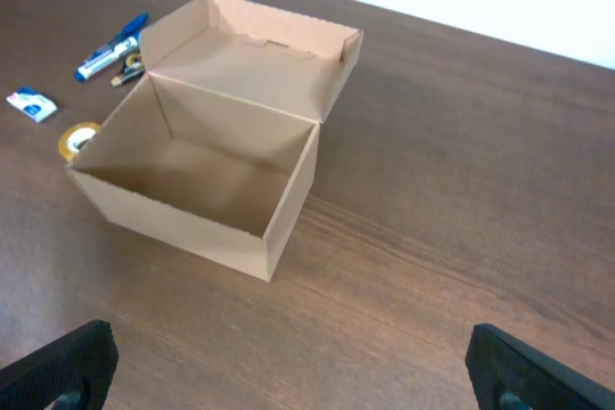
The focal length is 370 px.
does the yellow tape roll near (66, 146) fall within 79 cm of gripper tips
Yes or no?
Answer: yes
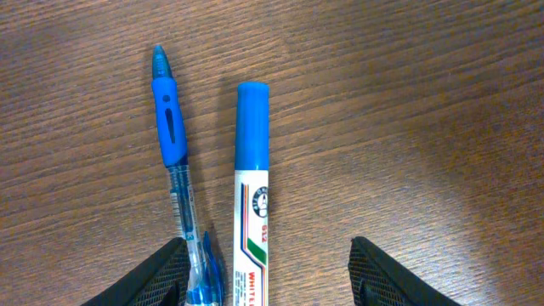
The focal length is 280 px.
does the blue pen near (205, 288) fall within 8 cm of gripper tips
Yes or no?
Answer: yes
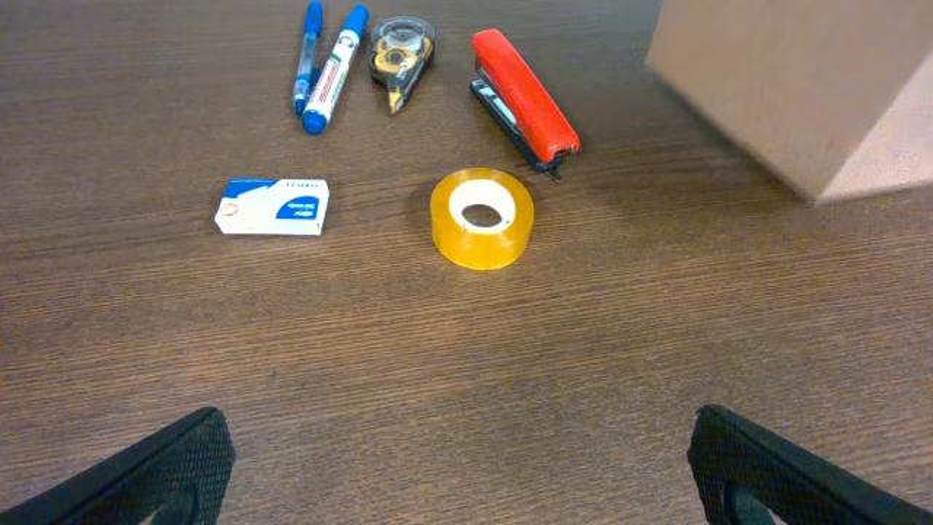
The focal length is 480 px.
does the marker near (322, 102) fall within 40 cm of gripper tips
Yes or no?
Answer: yes
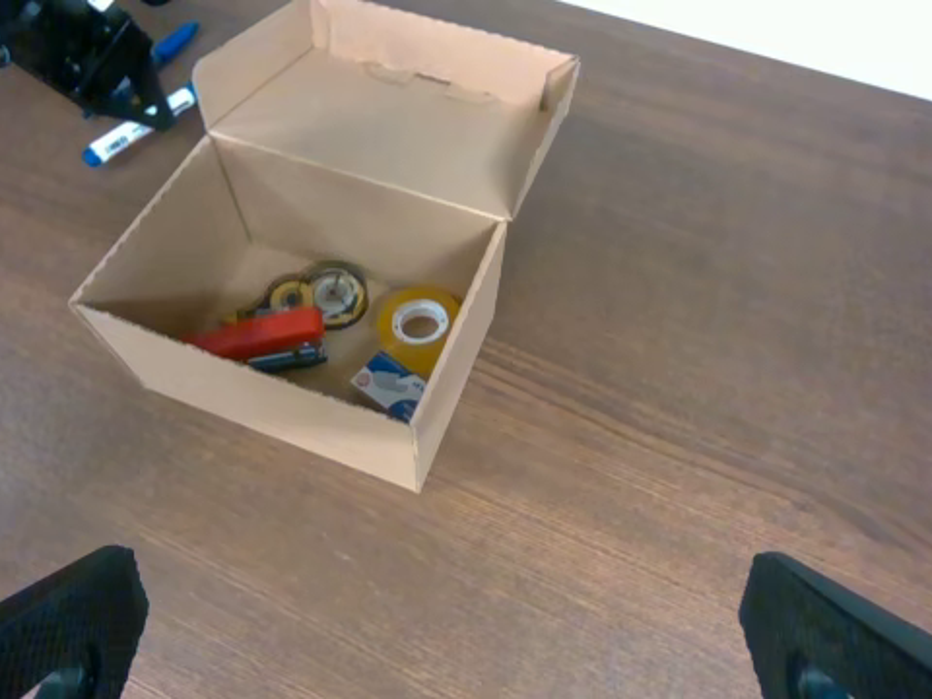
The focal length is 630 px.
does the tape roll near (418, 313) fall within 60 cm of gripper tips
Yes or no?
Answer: yes
